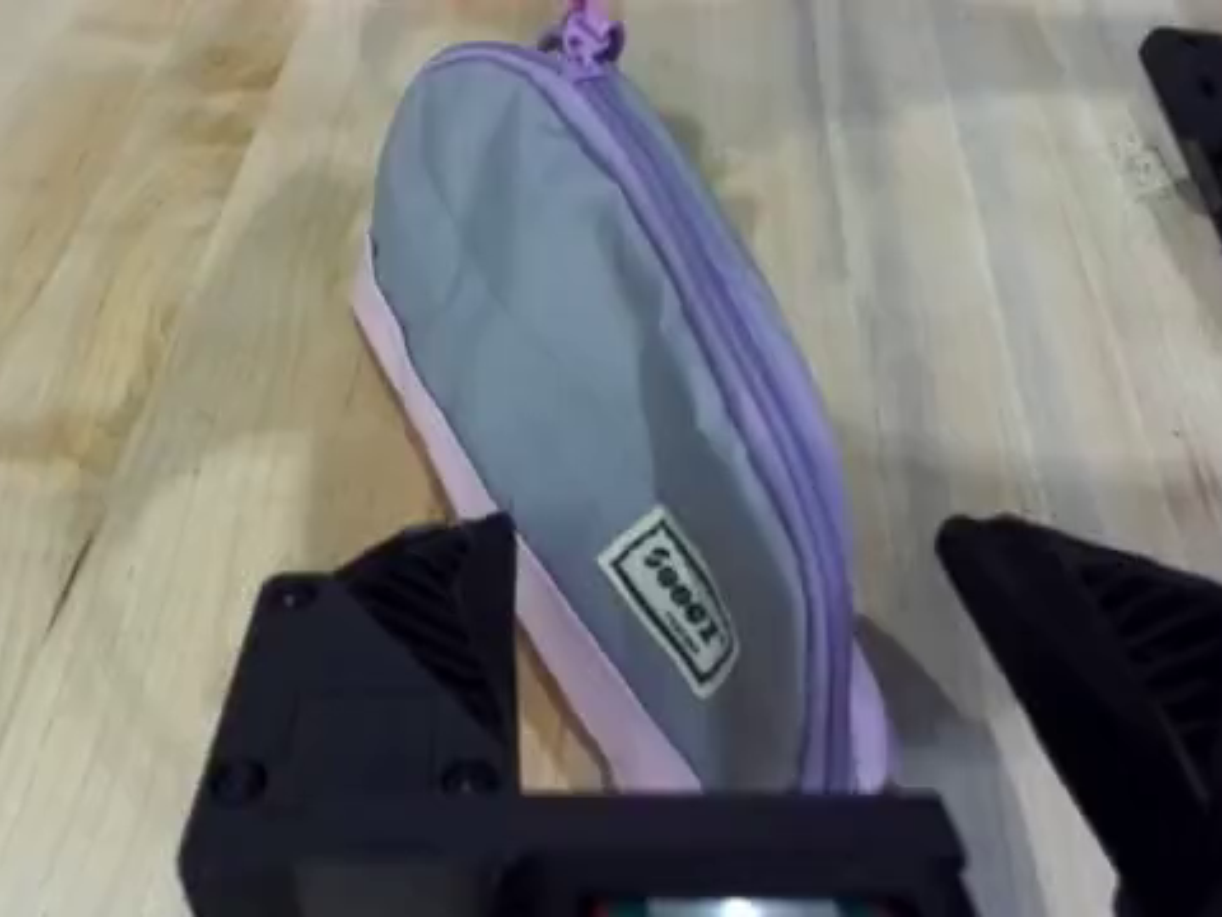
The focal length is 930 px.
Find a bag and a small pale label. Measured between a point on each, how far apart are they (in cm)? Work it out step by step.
Bag: pixel (568, 317), depth ≈ 22.1 cm
Small pale label: pixel (655, 564), depth ≈ 20.5 cm
Offset in the image plane ≈ 6.0 cm
Depth offset = 22.1 − 20.5 = 1.6 cm
Straight-line distance = √(offset in the image plane² + depth offset²) = √(6.0² + 1.6²) = 6.2 cm
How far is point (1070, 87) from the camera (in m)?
0.41
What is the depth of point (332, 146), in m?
0.35
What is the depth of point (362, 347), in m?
0.30
